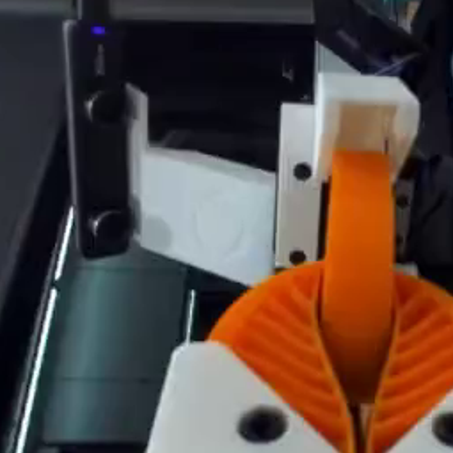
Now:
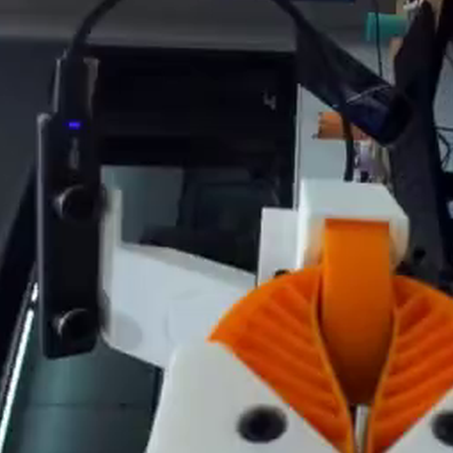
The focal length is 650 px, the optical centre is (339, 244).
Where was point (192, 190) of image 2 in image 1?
hidden
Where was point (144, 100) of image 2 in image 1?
[163, 71]
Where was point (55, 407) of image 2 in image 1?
[81, 372]
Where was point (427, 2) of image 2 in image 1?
out of view
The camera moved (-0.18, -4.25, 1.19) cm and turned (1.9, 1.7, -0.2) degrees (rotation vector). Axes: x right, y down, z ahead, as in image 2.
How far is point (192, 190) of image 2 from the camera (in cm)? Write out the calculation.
In image 1: hidden, so can't triangulate
Depth by eye ≈ 343.4 cm
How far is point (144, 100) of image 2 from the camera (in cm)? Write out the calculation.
In image 1: (163, 71)
Lens distortion: small
Without the rotation = (163, 71) rotated by (-1.9, -1.7, 0.2) degrees = (144, 92)
Shift in y = 92 − 100 = -8 px, too small to triangulate
Depth by eye ≈ 346.1 cm
